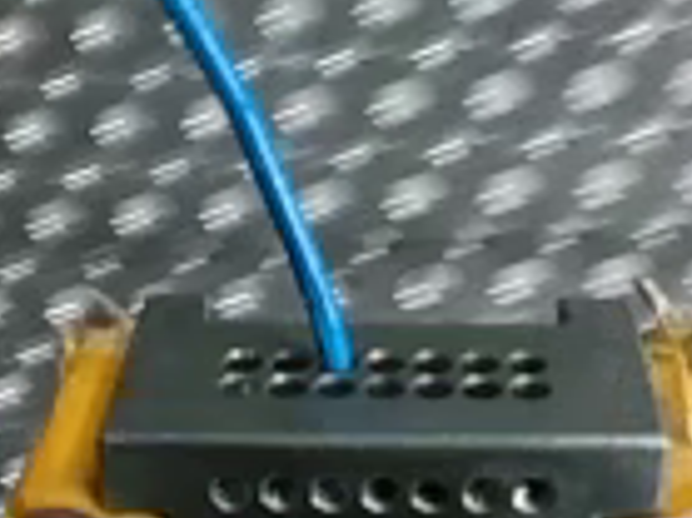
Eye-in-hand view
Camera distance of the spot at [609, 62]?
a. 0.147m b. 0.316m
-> b.
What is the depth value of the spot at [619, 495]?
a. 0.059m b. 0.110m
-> b.
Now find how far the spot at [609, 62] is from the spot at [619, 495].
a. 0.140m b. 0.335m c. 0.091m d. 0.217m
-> d.
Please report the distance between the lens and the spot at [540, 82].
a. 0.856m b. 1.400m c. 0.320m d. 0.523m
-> c.
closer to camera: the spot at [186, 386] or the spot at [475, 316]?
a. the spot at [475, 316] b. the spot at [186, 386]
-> b.
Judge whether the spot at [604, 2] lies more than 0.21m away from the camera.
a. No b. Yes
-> b.
